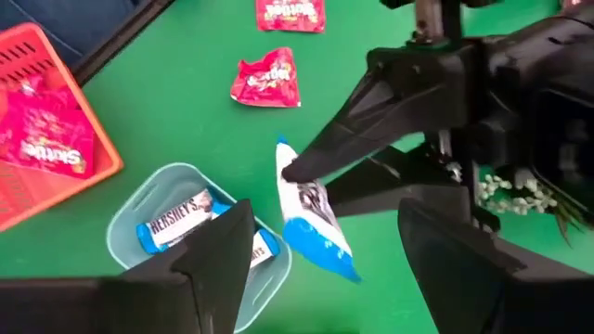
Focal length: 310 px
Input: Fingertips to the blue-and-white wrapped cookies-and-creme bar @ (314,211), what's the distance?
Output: 0.2 inches
